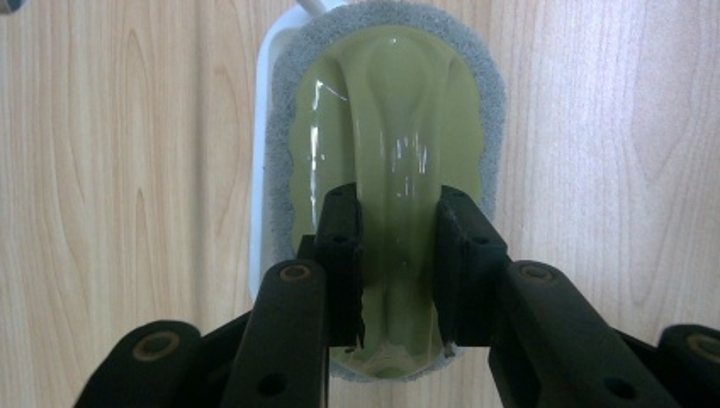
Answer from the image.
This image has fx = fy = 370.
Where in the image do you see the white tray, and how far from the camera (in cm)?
x=260, y=170, 21.3 cm
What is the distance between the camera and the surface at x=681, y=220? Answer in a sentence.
The camera is 16.6 cm from the surface at x=681, y=220.
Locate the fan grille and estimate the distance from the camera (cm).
This photo doesn't show any fan grille.
